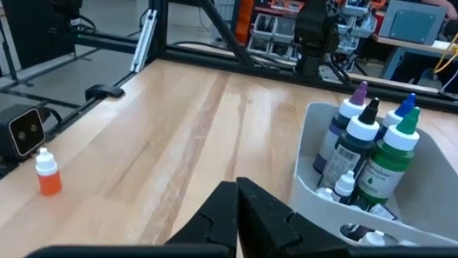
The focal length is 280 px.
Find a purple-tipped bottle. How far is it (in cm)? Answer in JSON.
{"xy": [352, 106], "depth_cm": 31.0}
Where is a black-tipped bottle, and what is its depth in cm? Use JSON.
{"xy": [355, 146], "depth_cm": 28.2}
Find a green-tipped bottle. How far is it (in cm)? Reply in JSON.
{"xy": [391, 156], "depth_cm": 27.4}
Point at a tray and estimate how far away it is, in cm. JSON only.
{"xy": [437, 210], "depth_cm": 25.8}
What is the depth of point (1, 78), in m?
2.27
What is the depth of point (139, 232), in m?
0.25
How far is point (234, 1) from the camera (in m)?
2.32
